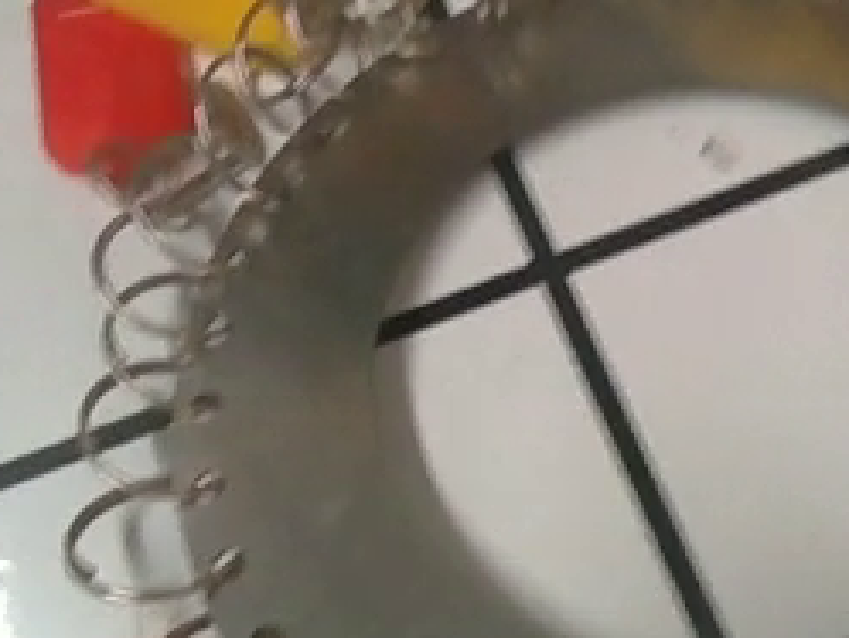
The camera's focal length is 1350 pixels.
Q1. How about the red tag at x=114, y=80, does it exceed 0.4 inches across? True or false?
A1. true

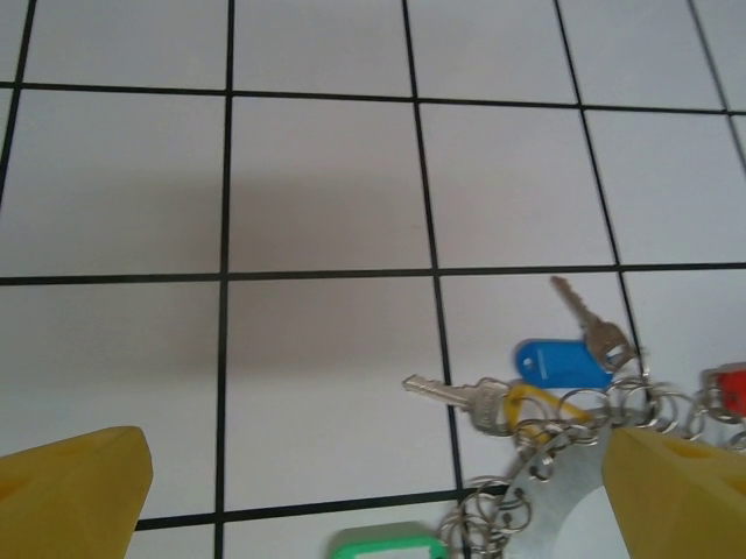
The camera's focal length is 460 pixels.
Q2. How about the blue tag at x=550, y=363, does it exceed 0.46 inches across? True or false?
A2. true

